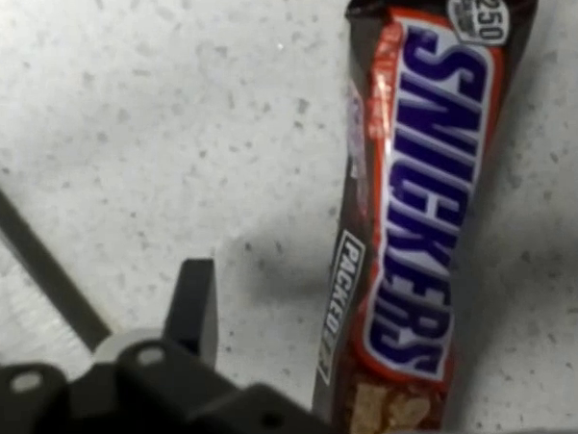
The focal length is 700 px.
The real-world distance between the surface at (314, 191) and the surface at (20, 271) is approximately 76 millimeters.
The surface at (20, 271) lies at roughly 175 millimeters from the camera.
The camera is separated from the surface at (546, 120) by 162 millimeters.
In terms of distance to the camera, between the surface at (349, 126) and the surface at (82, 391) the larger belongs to the surface at (349, 126).
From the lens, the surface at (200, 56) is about 160 millimeters away.
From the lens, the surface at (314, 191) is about 169 millimeters away.
